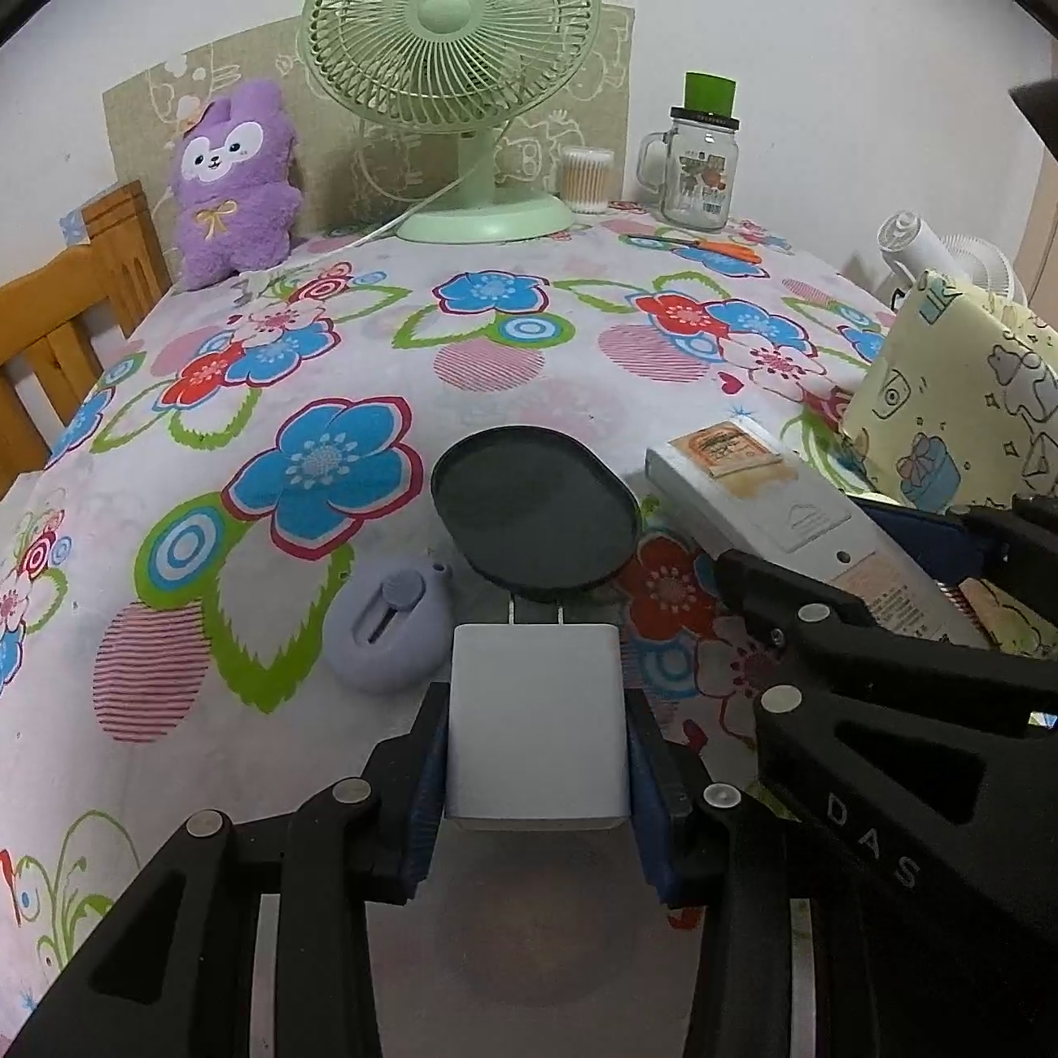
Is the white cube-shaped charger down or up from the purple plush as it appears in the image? down
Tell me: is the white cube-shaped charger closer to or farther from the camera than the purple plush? closer
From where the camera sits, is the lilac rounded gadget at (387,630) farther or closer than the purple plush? closer
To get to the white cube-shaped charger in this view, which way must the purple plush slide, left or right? right
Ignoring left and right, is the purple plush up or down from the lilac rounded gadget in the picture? up
